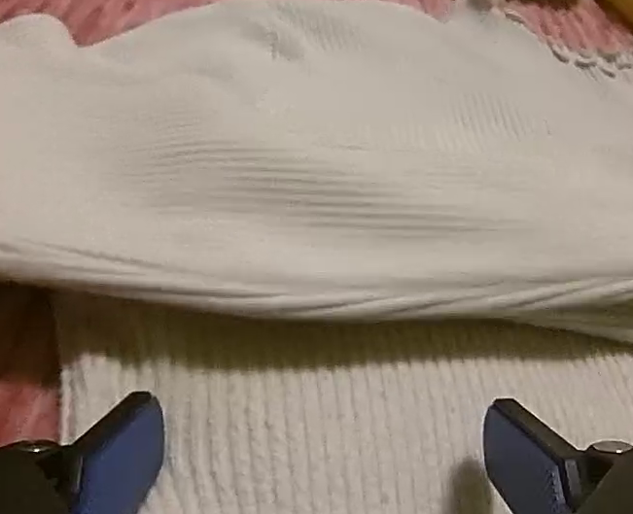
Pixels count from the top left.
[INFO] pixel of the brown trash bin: Not found
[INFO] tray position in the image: No tray visible
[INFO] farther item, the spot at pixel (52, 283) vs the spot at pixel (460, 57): The spot at pixel (460, 57)
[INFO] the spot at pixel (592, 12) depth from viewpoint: 45.7 centimeters
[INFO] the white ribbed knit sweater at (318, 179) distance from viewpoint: 19.4 centimeters
